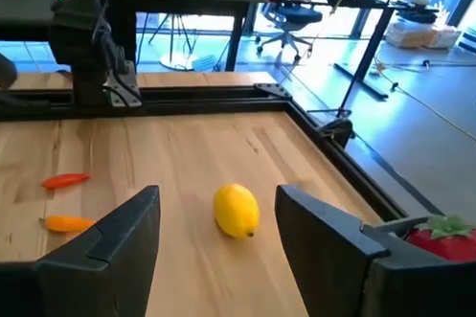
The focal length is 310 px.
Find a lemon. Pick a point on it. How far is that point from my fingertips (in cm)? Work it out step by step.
Where the fingertips would meet: pixel (224, 197), depth ≈ 10.9 cm
Lemon: pixel (237, 207), depth ≈ 33.9 cm
Ahead = object depth − fingertip depth = 33.9 − 10.9 = 23.0 cm
Right of the fingertips ≈ 3.6 cm
Down from the fingertips ≈ 5.0 cm
Distance = √(ahead² + right² + down²) = √(23.0² + 3.6² + 5.0²) = 23.8 cm
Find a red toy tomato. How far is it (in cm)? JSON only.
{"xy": [453, 239], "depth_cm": 25.8}
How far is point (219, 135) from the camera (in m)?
0.522
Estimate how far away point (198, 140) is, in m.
0.505
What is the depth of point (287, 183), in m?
0.442
